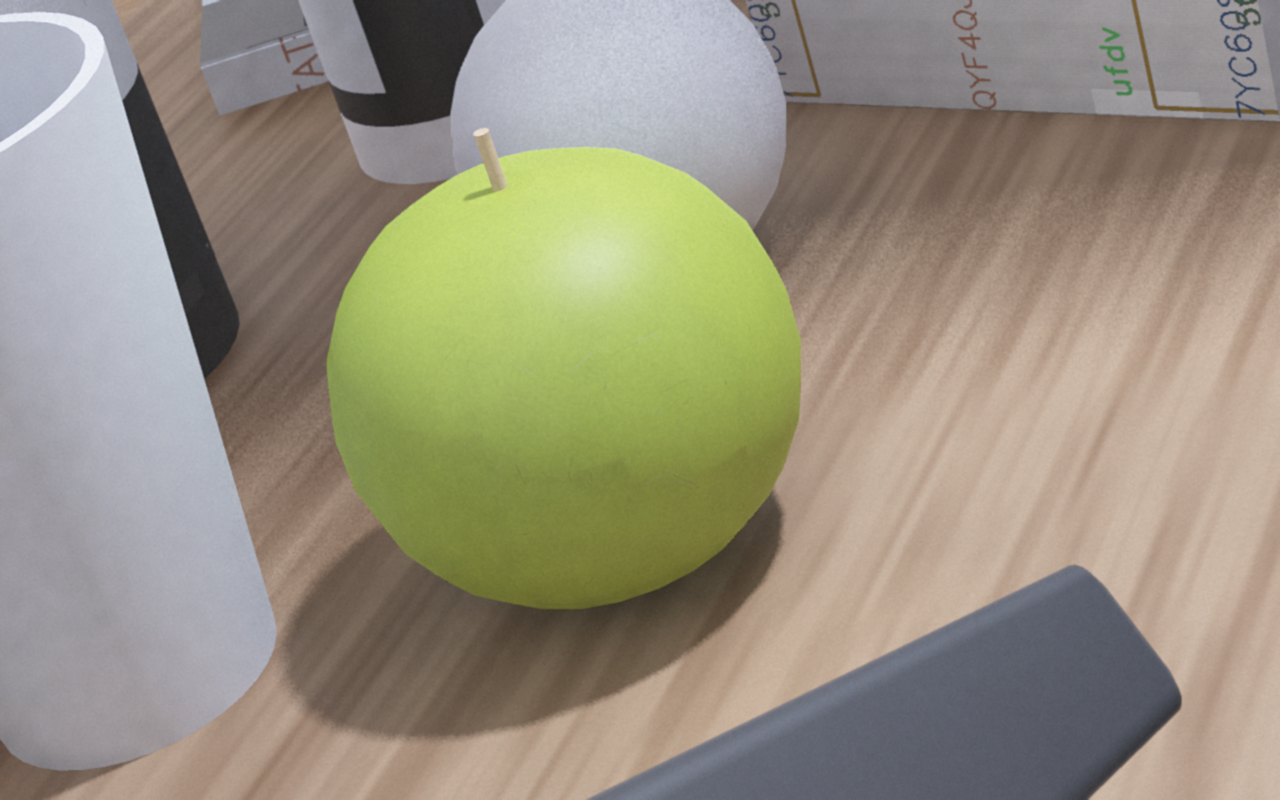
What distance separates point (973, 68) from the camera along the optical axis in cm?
58.5

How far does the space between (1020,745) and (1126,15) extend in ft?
1.11

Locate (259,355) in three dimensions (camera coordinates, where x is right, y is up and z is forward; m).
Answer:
(-0.080, 0.009, 0.589)

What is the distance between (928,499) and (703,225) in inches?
2.55

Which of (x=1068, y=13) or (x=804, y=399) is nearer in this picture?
(x=804, y=399)

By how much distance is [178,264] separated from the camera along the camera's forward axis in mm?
579

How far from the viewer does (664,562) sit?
446 mm

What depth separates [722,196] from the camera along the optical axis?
0.53 m

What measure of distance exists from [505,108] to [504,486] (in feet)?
0.39

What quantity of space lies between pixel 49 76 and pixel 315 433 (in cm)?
11.2

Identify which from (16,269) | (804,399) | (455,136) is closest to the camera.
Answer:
(16,269)

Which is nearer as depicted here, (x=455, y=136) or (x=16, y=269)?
(x=16, y=269)

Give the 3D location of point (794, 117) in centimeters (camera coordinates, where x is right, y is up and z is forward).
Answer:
(3.4, 6.2, 61.5)

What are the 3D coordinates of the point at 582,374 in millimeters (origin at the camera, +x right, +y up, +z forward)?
(-9, 4, 427)

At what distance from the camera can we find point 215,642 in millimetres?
471

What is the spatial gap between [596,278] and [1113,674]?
0.19 m

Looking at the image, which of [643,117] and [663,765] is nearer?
[663,765]

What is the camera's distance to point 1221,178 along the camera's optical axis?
53.7cm

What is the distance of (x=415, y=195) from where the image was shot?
25.05 inches

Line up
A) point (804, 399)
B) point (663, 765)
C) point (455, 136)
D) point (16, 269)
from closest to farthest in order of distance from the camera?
point (663, 765) → point (16, 269) → point (804, 399) → point (455, 136)

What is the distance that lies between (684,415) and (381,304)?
0.171 ft

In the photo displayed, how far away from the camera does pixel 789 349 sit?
452 mm

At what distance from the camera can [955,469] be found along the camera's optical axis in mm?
476
